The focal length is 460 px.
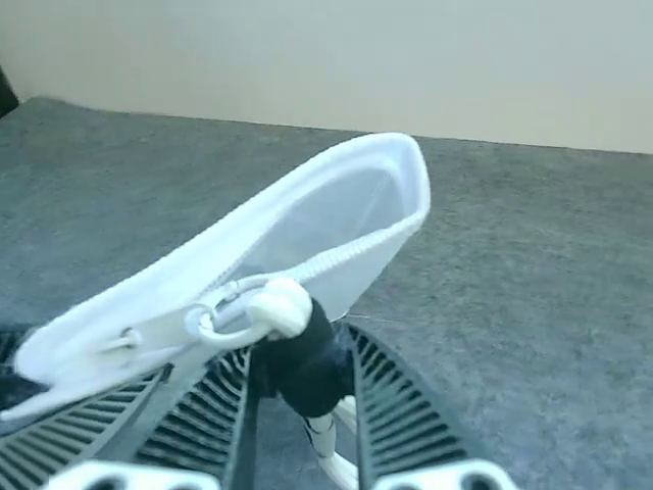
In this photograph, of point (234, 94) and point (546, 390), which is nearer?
point (546, 390)

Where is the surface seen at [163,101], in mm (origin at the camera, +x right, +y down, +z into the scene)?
(-240, -196, 629)

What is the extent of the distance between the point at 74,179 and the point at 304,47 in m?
0.295

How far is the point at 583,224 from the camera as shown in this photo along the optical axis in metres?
0.405

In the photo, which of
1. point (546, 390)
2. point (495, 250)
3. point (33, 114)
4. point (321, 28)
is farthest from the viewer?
point (33, 114)

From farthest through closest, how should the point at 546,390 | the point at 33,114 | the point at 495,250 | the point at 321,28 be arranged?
the point at 33,114
the point at 321,28
the point at 495,250
the point at 546,390

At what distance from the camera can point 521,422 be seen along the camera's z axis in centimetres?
27.4

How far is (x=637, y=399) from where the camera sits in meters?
0.284

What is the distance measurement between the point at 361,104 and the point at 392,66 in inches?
2.25

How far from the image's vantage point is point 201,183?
0.481m

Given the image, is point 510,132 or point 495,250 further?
point 510,132

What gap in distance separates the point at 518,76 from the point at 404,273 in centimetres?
26.7

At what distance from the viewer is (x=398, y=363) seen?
0.108 meters

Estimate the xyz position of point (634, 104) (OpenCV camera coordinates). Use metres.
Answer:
(0.308, -0.148, 0.482)

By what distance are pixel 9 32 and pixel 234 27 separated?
377 millimetres

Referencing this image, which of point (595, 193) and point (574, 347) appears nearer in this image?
point (574, 347)

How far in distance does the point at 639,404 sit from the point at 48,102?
80.3 cm

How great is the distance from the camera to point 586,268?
14.41 inches

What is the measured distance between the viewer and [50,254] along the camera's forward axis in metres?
0.420

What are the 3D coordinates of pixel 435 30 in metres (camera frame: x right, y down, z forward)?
(0.098, -0.222, 0.476)

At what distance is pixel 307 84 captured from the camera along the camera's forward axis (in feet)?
1.783

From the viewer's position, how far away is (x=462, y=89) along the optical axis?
19.70 inches

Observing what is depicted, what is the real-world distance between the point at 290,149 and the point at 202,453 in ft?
1.499
